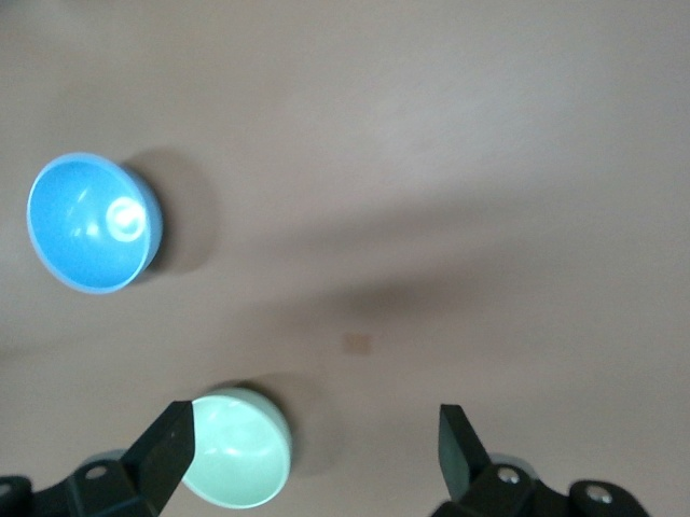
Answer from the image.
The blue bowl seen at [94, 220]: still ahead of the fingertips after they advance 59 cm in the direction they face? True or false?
false
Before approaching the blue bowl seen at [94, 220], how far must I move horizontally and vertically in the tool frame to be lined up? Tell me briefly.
You'd move 256 mm to the left and 70 mm up.
